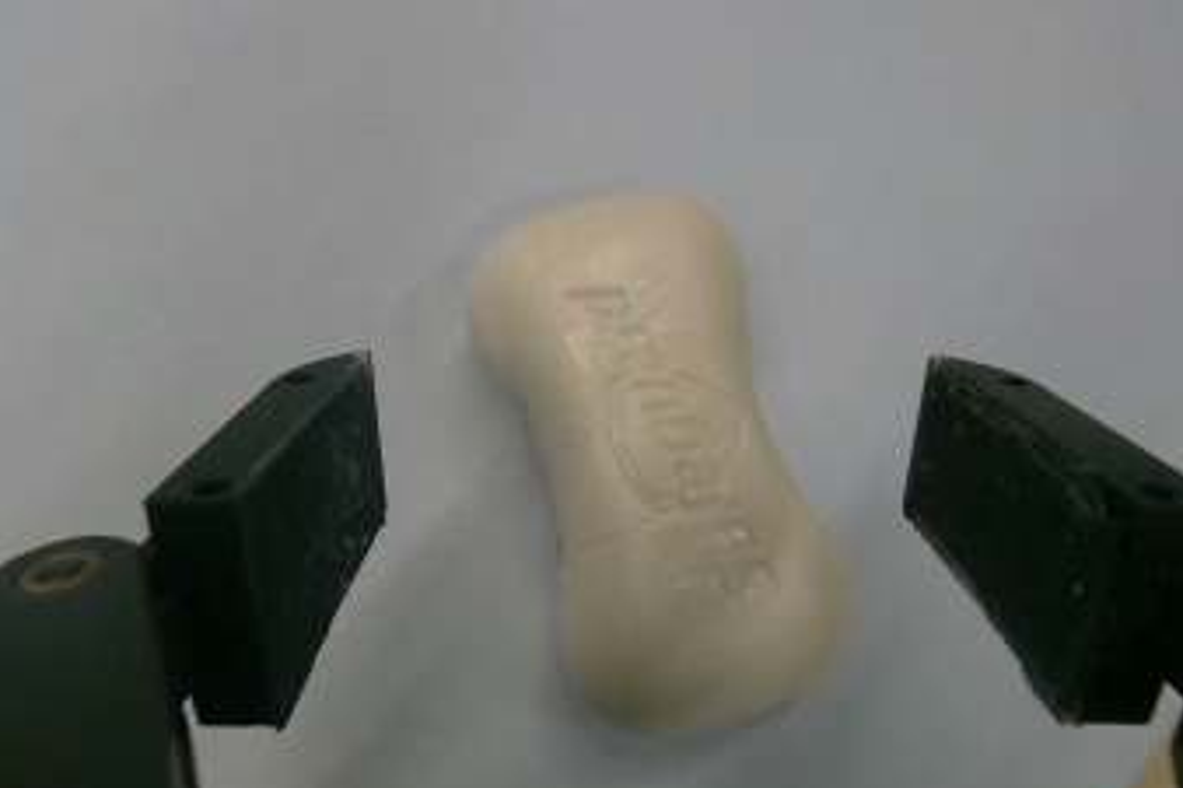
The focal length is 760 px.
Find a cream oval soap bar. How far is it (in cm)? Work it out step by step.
Location: (705, 562)
Edges: (593, 204), (734, 718)
Size in pixels = √((734 − 593)² + (718 − 204)²) = 533 px
True size ≈ 9.0 cm
Distance from the camera = focal length × true size / size in pixels = 760 × 9.0 / 533 = 12.8 cm
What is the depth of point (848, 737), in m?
0.148
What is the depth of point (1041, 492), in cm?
8.1
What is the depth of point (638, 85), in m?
0.171
